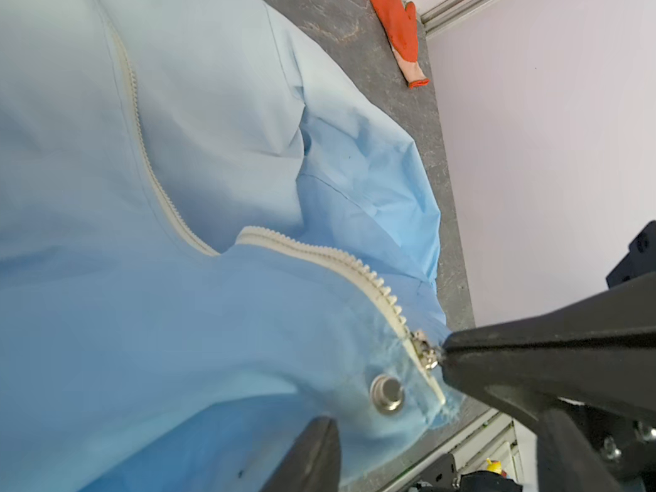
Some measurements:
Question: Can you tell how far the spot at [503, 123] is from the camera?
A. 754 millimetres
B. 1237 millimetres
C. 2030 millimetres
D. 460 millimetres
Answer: A.

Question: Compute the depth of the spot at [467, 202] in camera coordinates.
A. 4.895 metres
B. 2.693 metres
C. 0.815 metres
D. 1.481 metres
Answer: C.

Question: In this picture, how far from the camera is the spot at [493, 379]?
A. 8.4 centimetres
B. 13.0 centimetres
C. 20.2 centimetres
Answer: B.

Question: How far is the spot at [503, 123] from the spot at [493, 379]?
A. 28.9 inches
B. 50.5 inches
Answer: A.

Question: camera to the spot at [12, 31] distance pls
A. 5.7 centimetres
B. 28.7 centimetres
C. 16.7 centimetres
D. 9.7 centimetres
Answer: B.

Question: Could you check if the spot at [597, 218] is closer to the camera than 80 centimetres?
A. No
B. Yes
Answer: B.

